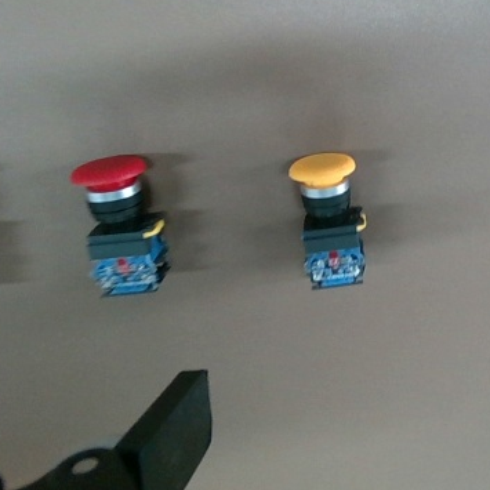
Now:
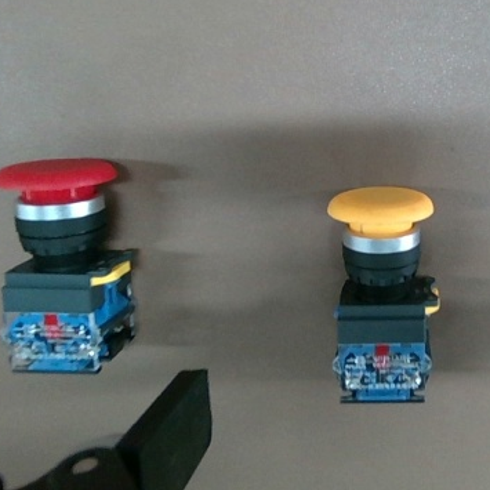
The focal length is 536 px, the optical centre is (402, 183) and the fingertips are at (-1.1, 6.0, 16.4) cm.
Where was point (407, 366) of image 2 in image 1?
[350, 262]
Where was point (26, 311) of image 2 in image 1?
[104, 258]
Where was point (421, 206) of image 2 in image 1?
[348, 166]
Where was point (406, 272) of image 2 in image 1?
[343, 206]
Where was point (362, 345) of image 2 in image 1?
[321, 253]
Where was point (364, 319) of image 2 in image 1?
[320, 238]
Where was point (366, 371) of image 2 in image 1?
[325, 269]
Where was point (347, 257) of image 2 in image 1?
[304, 201]
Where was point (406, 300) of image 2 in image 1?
[345, 223]
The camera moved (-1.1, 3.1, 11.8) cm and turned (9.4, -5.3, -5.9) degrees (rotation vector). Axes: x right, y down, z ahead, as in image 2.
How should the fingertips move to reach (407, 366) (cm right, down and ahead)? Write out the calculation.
Match in image 1: (350, 262)
Lens distortion: small
Corrected for the turn = (350, 262) rotated by (-9.4, 5.3, 5.9) degrees = (386, 351)
Parallax in x = 386 - 407 = -21 px
Pixels from centre = 386 - 402 = -16 px
Depth = (focal length × move right - pixels from centre × move ahead) / parallax = (536 × (-1.1) - (-16) × 11.8) / (-21) = (-589.6 - (-188.8)) / (-21) = -400.8 / (-21) = 19.1 cm
Right of the camera = (x - centre x) × depth / focal length = (407 - 402) × 19.1 / 536 = 0.2 cm
Down from the camera = (y - centre y) × depth / focal length = (366 - 183) × 19.1 / 536 = 6.5 cm
From the fingertips = (right, down, depth) - fingertips = (0.2, 6.5, 19.1) - (-1.1, 6.0, 16.4) = (1.3, 0.5, 2.7) cm
Between the fingers? no
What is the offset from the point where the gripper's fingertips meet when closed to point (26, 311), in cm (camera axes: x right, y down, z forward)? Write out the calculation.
Match in image 1: (104, 258)
Lens distortion: small
Corrected for the turn = (104, 258) rotated by (-9.4, 5.3, 5.9) degrees = (147, 316)
Parallax in x = 147 - 26 = 121 px
Pixels from centre = 147 - 402 = -255 px
Depth = (focal length × move right - pixels from centre × move ahead) / parallax = (536 × (-1.1) - (-255) × 11.8) / 121 = (-589.6 - (-3009)) / 121 = 2419.4 / 121 = 20.0 cm
Right of the camera ≈ -14.2 cm
Down from the camera ≈ 4.9 cm
From the fingertips = (right, down, depth) - fingertips = (-14.2, 4.9, 20.0) - (-1.1, 6.0, 16.4) = (-13.1, -1.1, 3.6) cm
Between the fingers? no
